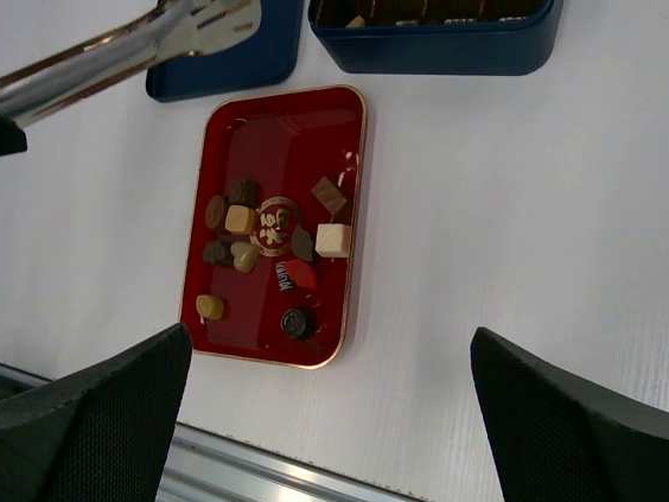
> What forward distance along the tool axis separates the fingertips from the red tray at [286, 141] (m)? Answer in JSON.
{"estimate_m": 0.295}
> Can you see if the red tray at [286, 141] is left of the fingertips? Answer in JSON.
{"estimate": true}
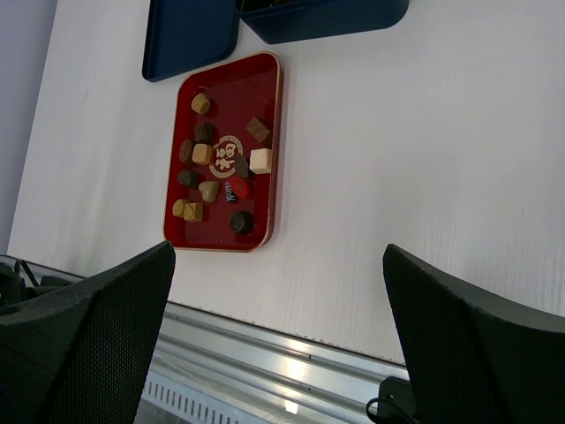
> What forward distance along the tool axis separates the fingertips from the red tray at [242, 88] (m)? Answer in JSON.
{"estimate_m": 0.324}
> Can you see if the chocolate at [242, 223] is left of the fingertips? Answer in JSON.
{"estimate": true}
